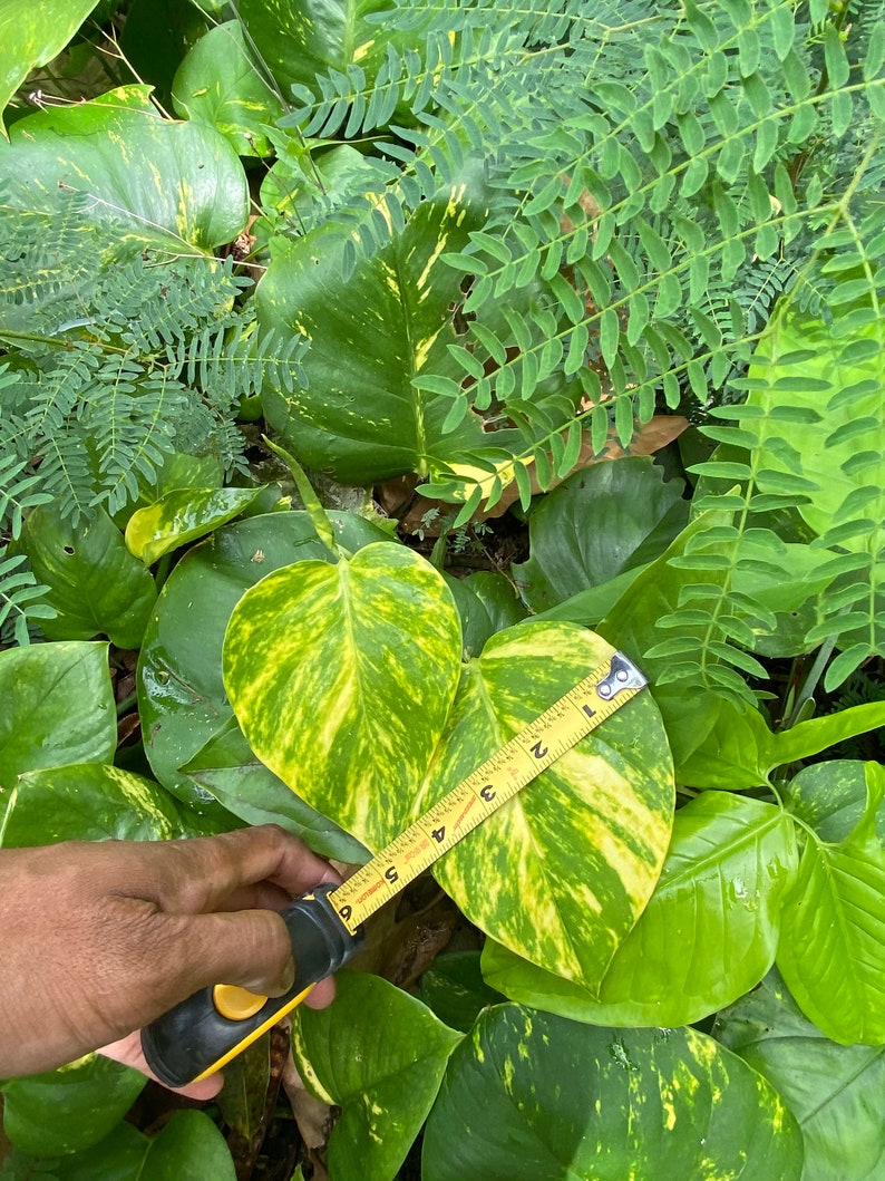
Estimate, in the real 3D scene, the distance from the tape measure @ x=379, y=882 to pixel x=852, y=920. Around 190 mm, point to point.
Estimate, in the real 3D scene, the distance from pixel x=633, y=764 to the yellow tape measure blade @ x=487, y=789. Around 58 mm, point to point.
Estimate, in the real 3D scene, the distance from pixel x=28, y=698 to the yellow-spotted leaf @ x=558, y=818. Around 250 mm, point to point.
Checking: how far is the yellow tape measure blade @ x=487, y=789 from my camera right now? I'd estimate 405 mm.
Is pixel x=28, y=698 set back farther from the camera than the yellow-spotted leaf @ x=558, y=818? Yep
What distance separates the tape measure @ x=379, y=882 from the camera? I'd say 430 mm.
